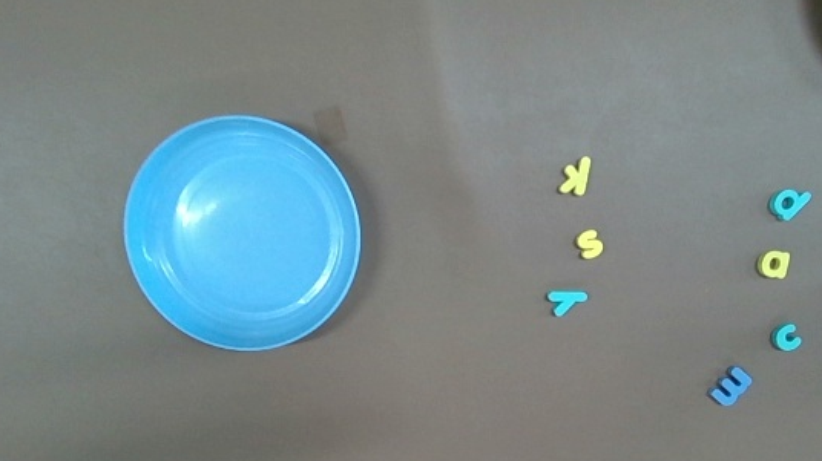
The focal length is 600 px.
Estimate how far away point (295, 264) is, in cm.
52.5
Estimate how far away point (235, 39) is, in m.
0.497
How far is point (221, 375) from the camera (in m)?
0.547
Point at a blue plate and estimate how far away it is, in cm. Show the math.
Pixel: (241, 218)
Edge pixels: (124, 233), (359, 233)
Span in pixels = 359 - 124 = 235 px
Real span: about 19.7 cm
Depth = focal length * real span / span in pixels = 600 * 19.7 / 235 = 50.3 cm
